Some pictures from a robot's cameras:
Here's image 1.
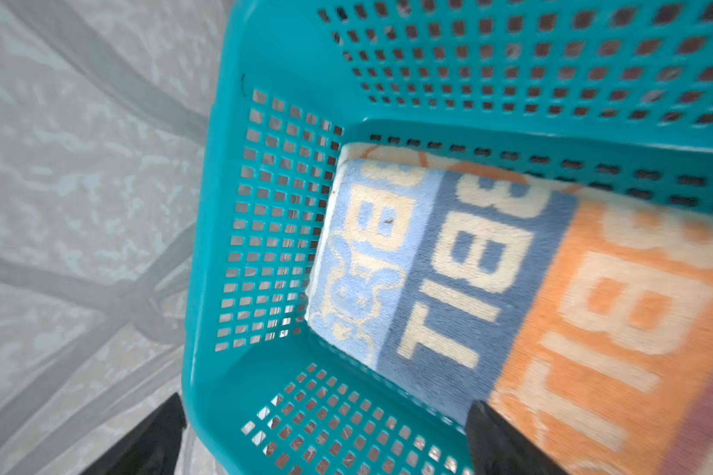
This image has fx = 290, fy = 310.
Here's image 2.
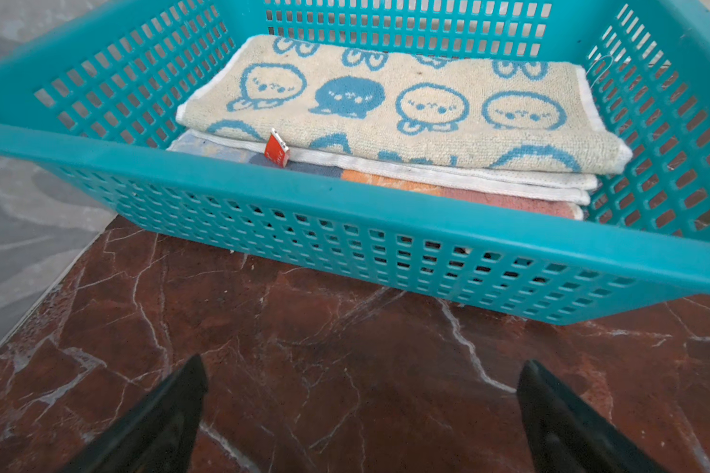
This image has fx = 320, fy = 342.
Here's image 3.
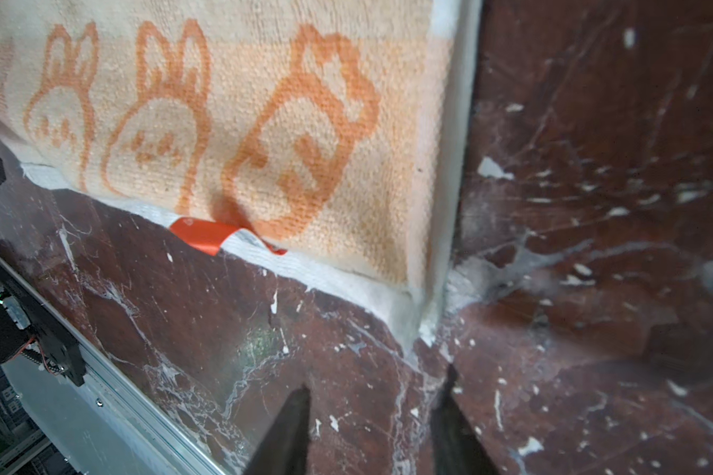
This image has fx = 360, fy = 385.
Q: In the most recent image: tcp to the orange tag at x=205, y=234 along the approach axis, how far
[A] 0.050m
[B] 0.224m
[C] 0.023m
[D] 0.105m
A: A
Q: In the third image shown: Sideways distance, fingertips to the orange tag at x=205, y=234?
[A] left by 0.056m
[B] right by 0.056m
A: A
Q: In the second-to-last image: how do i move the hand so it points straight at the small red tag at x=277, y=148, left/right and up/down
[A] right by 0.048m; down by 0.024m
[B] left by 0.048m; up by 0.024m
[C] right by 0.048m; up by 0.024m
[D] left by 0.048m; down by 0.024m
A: B
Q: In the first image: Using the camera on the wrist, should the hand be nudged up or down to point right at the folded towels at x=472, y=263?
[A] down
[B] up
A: B
